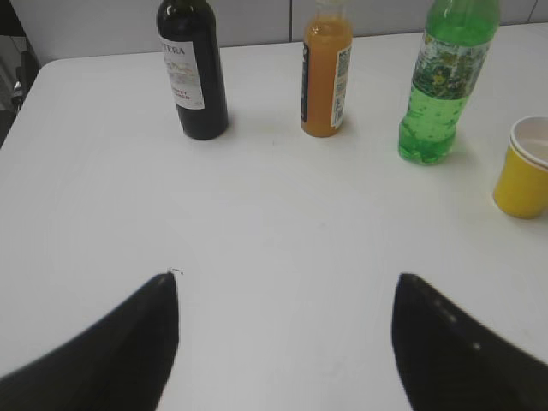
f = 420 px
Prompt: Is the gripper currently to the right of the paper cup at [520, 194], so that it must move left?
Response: No.

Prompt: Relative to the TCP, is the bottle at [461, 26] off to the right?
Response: Yes.

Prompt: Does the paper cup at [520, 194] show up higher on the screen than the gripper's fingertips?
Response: Yes.

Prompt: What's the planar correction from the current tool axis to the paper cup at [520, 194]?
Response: Go 22 cm right and 7 cm down.

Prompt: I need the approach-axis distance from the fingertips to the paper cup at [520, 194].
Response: About 27 cm along the axis.

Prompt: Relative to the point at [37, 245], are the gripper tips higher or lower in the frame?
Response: The gripper tips are lower in the frame.

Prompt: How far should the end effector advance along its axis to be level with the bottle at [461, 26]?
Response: Something like 27 cm.

